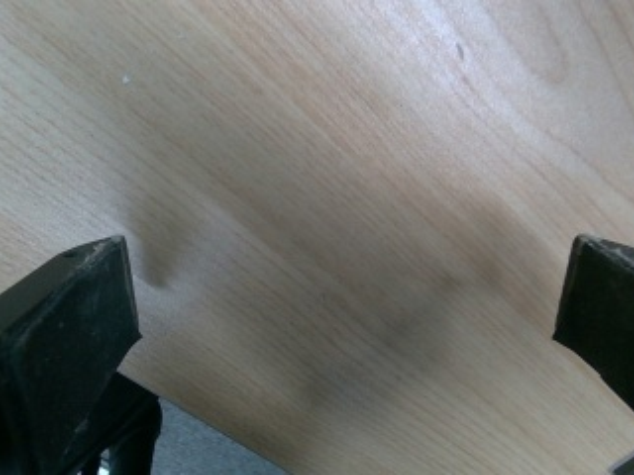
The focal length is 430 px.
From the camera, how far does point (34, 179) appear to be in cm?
8.9

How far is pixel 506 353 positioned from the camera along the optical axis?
106 millimetres

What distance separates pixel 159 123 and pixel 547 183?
8.2 centimetres

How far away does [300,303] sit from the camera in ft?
0.328

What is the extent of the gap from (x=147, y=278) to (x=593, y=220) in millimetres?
101

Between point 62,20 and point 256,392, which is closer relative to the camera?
point 62,20

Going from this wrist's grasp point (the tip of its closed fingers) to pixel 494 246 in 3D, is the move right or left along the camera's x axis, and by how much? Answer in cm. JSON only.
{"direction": "right", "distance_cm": 3.0}

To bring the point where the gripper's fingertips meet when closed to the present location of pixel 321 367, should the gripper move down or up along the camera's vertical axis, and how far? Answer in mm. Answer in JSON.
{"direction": "down", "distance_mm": 25}

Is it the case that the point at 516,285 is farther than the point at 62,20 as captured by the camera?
Yes

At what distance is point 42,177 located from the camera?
8.8cm

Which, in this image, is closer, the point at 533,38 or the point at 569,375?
the point at 533,38

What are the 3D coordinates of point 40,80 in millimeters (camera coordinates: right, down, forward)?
(-53, -30, 83)

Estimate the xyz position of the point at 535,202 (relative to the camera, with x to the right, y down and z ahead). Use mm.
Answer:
(48, -8, 94)

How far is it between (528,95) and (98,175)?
8.9 cm

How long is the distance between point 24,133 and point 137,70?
2.7 cm

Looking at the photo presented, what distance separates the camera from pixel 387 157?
0.089 metres

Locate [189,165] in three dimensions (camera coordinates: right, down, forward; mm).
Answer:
(-26, -15, 89)

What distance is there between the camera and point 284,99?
0.085 metres

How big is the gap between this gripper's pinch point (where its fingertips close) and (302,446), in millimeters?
51

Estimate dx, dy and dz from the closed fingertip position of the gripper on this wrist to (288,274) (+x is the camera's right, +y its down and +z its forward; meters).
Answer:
(-0.017, 0.002, -0.015)

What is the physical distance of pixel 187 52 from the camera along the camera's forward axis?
0.081 metres

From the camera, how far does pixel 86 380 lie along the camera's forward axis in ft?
0.228

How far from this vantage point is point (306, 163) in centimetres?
8.9

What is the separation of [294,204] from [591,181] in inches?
2.54

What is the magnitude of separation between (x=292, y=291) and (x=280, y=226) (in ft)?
0.052
